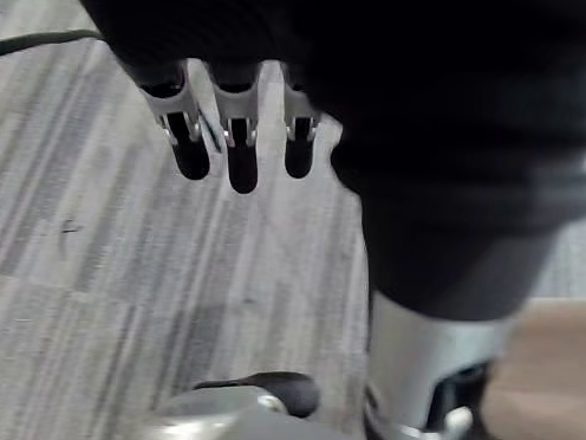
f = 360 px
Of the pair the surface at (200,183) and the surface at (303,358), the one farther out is the surface at (200,183).
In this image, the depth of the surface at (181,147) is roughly 16 centimetres.
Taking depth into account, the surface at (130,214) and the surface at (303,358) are 38 centimetres apart.
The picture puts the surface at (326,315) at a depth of 57 centimetres.
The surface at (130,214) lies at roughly 61 centimetres from the camera.
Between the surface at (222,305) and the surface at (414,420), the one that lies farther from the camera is the surface at (222,305).
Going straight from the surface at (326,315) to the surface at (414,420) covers 49 centimetres.
